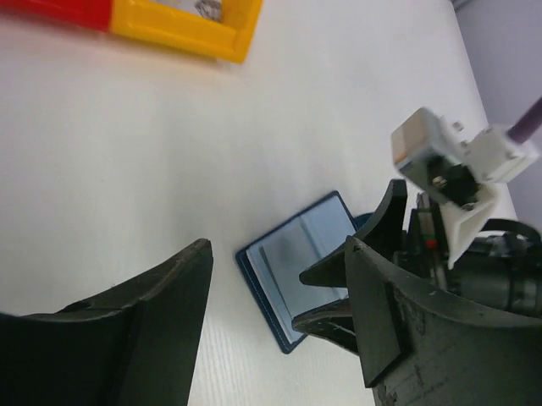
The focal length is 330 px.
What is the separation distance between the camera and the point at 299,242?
1.075ft

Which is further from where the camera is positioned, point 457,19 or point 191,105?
point 457,19

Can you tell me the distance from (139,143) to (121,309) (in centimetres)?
22.5

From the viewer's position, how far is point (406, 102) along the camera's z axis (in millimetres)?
527

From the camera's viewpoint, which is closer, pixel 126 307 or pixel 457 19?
pixel 126 307

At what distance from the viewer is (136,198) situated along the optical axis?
0.842 ft

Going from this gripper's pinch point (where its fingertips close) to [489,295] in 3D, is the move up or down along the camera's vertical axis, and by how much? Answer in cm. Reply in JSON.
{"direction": "down", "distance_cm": 3.2}

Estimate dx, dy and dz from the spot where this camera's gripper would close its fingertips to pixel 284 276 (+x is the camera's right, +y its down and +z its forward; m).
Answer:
(0.007, 0.048, 0.158)

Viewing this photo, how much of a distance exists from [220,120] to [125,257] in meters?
0.153

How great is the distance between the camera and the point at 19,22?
0.241 m

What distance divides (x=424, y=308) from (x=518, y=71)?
0.870 m

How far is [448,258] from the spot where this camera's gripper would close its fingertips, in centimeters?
9.9

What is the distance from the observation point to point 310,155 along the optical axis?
1.233 ft

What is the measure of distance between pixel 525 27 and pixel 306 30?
22.97 inches

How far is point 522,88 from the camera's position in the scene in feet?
2.323

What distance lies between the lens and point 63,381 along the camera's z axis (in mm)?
53

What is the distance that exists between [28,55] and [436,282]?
31.1 cm

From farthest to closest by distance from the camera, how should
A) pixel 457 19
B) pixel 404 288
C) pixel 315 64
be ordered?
pixel 457 19 > pixel 315 64 > pixel 404 288

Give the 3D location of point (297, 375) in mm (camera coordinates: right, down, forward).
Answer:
(20, 156, 298)

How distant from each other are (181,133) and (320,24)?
11.13 inches

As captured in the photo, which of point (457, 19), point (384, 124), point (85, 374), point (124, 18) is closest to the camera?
point (85, 374)

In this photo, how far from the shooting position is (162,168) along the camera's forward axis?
0.900ft

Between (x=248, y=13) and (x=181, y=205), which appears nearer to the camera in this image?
(x=181, y=205)

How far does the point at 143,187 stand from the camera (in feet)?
0.859

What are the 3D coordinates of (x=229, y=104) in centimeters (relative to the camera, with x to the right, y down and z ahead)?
(-4.6, -9.9, 32.9)

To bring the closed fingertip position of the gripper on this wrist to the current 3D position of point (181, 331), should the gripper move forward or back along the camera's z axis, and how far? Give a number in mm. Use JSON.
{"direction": "back", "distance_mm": 46}

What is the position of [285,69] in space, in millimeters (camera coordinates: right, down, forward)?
(12, -158, 388)
